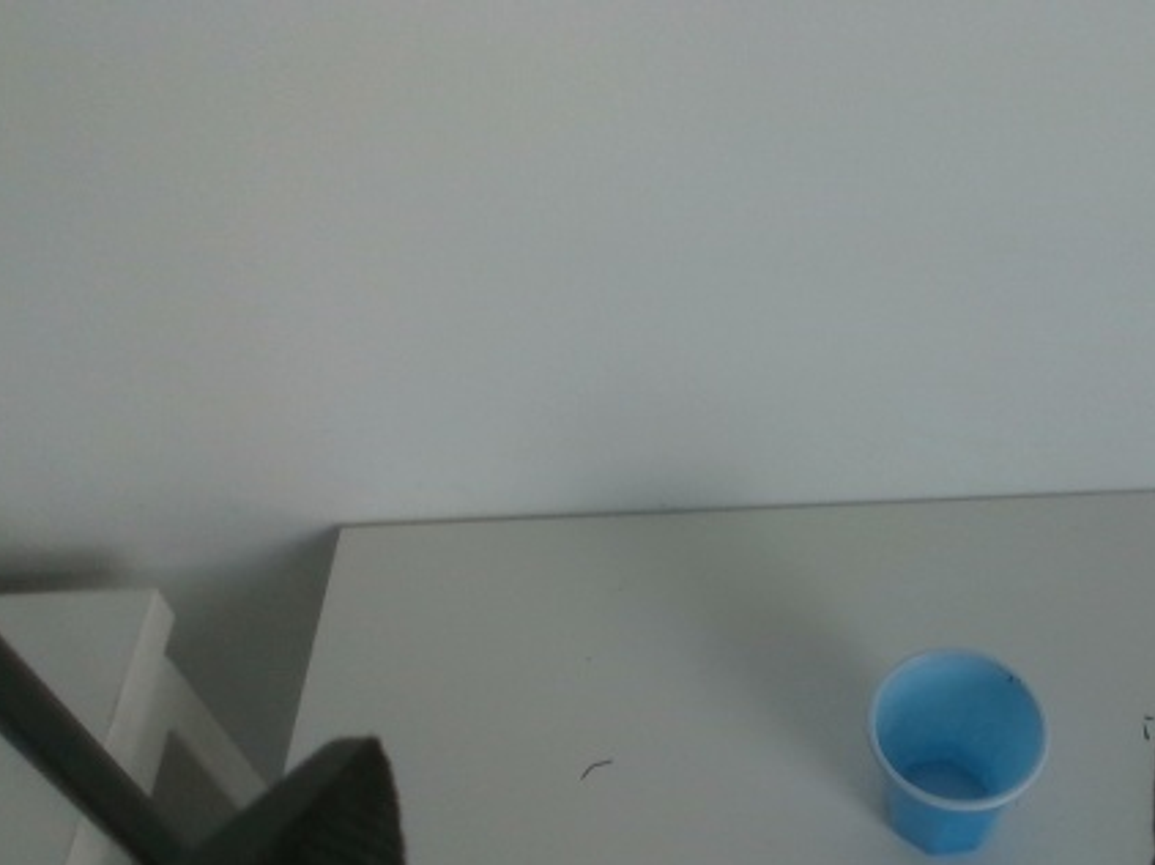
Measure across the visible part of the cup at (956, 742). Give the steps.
True size ~ 9.0 cm
Endpoints: (956, 652), (956, 855)
Size in pixels = 855 - 652 = 203 px
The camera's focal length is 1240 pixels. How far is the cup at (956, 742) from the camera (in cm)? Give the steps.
Distance = focal length * true size / size in pixels = 1240 * 9.0 / 203 = 55.0 cm
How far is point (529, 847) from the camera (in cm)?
55.1
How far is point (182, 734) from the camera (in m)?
0.672
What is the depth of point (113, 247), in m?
0.516
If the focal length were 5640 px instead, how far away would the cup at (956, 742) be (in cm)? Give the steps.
Distance = focal length * true size / size in pixels = 5640 * 9.0 / 203 = 250.0 cm
